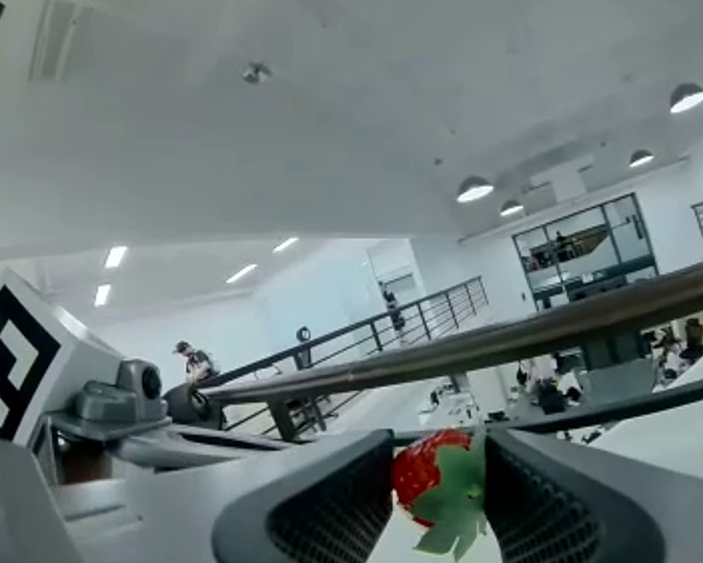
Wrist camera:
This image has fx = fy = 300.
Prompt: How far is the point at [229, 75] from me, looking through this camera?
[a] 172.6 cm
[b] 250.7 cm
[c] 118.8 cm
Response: b

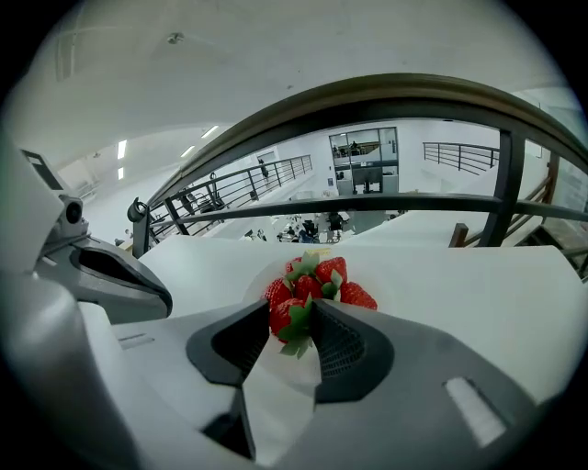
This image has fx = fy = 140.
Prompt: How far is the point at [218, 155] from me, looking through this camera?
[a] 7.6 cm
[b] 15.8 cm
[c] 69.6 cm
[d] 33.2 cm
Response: d

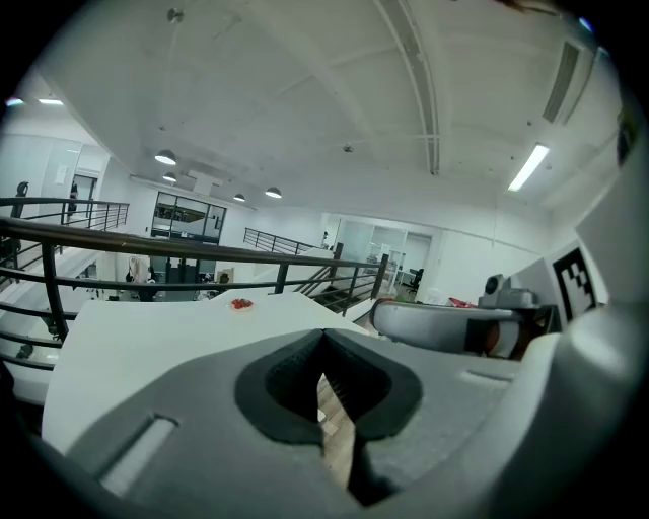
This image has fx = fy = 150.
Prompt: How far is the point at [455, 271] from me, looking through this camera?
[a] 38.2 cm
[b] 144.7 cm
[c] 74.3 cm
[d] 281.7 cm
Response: d

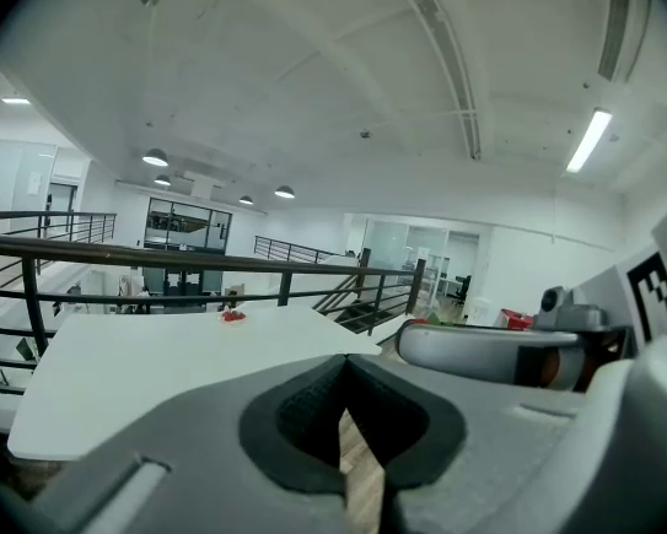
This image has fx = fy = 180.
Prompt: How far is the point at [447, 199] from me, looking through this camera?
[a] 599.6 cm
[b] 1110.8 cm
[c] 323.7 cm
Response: c

